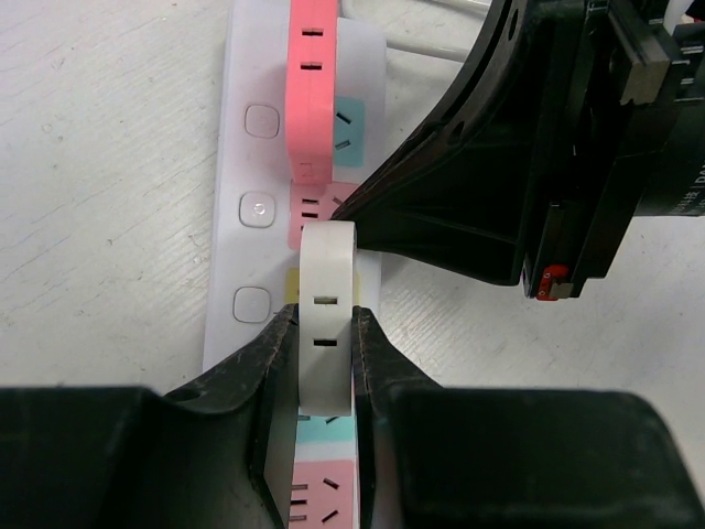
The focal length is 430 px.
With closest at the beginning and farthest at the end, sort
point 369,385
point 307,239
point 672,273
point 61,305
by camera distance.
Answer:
1. point 369,385
2. point 307,239
3. point 61,305
4. point 672,273

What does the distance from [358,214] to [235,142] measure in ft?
0.245

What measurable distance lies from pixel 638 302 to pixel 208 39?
0.995 ft

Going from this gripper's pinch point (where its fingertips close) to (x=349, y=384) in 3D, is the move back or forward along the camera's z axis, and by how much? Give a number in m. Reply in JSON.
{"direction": "back", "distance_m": 0.067}

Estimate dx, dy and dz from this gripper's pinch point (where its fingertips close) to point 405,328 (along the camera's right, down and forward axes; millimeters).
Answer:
(39, 16, 87)

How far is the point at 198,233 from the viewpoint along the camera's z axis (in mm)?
214

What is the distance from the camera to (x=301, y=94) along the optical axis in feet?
0.470

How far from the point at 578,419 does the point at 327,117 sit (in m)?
0.130

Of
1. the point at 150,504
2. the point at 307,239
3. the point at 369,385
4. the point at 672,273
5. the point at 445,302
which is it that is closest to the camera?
the point at 150,504

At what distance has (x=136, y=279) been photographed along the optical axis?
0.204 meters

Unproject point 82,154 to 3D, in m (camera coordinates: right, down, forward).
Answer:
(-0.125, -0.054, 0.203)

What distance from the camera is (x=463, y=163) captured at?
14.3cm

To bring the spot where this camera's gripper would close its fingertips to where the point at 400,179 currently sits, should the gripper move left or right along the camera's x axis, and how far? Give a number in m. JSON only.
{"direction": "right", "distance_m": 0.026}

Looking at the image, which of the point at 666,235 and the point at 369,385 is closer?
the point at 369,385

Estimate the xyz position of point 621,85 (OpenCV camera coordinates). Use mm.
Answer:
(61, -40, 93)

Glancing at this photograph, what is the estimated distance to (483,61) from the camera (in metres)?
0.137

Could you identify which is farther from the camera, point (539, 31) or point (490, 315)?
point (490, 315)

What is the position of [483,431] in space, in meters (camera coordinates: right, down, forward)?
(0.010, 0.012, 0.032)

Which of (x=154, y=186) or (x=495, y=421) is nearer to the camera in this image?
(x=495, y=421)

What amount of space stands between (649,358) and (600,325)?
43 mm

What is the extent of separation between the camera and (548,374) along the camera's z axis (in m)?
0.256

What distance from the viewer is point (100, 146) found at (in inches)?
8.11

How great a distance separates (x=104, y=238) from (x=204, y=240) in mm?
45

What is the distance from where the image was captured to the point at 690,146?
0.368ft

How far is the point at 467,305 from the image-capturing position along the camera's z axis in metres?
0.247

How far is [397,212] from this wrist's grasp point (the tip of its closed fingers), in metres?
0.051

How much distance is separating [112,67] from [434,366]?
0.740 ft
